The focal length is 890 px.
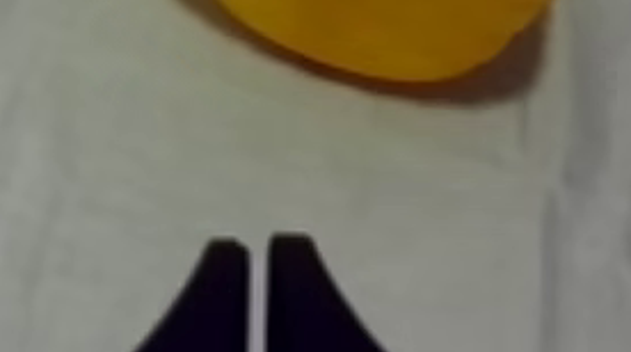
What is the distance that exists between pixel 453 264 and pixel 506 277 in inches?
0.84

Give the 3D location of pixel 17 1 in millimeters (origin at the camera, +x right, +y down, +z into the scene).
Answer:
(-122, -71, 345)

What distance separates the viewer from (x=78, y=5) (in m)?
0.351

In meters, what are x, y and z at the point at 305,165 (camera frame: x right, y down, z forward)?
(-0.004, -0.004, 0.332)

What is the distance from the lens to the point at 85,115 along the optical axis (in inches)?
12.60

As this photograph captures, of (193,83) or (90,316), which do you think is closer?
(90,316)

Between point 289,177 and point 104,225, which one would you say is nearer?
point 104,225

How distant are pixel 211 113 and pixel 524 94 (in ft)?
0.465

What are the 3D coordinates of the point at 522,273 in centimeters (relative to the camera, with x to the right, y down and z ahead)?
(7.8, 3.7, 32.8)

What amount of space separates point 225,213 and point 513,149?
12.8 centimetres

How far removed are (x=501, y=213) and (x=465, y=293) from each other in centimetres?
4.3

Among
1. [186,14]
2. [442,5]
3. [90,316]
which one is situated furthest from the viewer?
[186,14]

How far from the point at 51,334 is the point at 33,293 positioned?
0.052 feet

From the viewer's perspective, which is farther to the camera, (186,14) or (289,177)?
(186,14)

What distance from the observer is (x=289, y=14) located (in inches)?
13.44

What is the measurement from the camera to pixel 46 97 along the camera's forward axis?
320mm

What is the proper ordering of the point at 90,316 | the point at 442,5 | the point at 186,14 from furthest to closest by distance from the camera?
the point at 186,14 → the point at 442,5 → the point at 90,316

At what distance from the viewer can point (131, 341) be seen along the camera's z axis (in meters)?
0.272

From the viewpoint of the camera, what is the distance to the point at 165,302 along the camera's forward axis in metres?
0.284

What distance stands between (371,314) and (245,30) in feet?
0.441

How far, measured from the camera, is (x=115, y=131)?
1.048 ft

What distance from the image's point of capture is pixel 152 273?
290 mm

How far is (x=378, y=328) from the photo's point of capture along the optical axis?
0.298 meters
